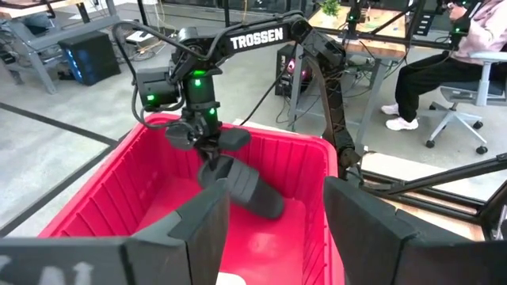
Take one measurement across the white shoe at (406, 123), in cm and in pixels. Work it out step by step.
Real size ≈ 27.5 cm
Edge pixels: (386, 123), (417, 123)
Size in the image = 417 − 386 = 31 px
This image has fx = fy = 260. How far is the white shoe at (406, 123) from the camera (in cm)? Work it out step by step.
Depth = focal length × real size / size in the image = 260 × 27.5 / 31 = 230.6 cm
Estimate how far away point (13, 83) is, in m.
2.94
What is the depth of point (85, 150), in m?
2.08
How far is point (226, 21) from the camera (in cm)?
442.0
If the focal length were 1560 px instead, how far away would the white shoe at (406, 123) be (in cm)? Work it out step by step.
Depth = focal length × real size / size in the image = 1560 × 27.5 / 31 = 1383.9 cm
